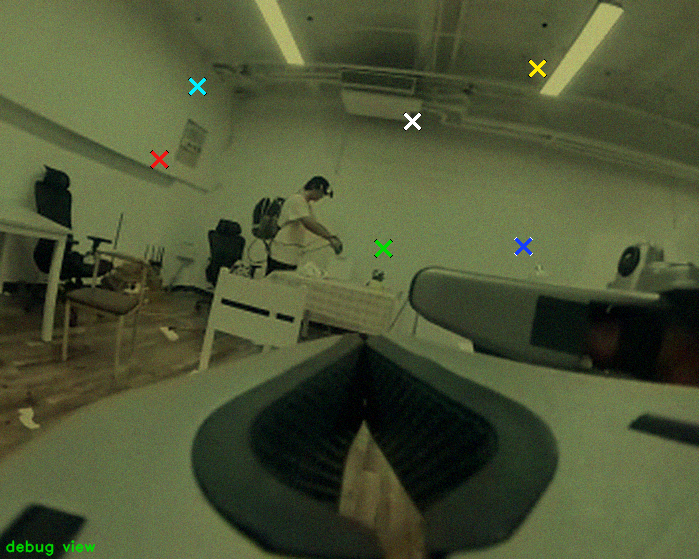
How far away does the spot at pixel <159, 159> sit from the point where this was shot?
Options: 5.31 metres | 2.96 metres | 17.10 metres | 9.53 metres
2.96 metres
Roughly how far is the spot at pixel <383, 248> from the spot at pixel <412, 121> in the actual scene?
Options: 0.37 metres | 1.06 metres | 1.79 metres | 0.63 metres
1.79 metres
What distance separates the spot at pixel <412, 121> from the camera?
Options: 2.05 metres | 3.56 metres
3.56 metres
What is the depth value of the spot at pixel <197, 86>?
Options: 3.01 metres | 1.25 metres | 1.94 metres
3.01 metres
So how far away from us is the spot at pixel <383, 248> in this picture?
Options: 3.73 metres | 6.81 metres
3.73 metres
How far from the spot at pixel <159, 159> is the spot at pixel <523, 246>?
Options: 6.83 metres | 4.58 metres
4.58 metres
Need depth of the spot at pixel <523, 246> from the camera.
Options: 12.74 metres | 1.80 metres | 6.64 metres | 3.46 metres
3.46 metres
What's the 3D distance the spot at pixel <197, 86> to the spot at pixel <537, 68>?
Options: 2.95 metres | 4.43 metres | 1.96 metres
4.43 metres
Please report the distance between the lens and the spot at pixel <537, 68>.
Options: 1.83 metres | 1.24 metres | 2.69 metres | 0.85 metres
2.69 metres
